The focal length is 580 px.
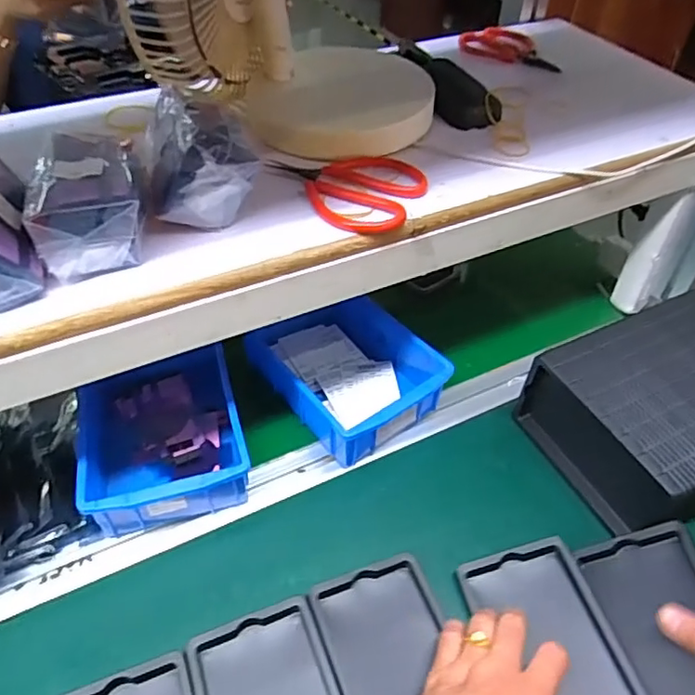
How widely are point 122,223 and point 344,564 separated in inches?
12.41

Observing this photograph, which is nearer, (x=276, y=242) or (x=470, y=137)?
(x=276, y=242)

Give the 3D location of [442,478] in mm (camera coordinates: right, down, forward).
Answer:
(88, 121, 541)

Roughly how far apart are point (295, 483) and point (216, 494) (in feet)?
0.262

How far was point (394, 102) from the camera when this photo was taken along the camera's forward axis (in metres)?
0.506

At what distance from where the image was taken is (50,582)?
0.469 meters

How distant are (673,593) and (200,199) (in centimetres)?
44.3

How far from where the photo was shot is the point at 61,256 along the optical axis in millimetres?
348

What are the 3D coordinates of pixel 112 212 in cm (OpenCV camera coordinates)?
(-13.9, -8.0, 34.5)

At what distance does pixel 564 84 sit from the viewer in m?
0.613

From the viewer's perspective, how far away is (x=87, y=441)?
483mm

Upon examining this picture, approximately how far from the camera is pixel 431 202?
44.3 centimetres

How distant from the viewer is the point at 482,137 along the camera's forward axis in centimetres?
51.9

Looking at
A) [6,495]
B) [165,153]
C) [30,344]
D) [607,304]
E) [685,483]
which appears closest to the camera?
[30,344]

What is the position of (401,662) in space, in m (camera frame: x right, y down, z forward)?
(0.040, 0.233, 0.431)

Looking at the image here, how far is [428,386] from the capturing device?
528mm

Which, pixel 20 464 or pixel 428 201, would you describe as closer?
pixel 428 201

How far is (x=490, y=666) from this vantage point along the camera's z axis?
38.7 cm

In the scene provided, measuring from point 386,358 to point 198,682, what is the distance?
338 mm

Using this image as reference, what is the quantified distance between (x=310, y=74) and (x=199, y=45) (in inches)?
4.25

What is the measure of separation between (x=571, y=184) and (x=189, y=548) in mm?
442

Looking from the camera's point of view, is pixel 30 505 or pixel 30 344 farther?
pixel 30 505

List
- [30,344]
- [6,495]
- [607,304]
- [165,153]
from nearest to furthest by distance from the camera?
[30,344]
[165,153]
[6,495]
[607,304]
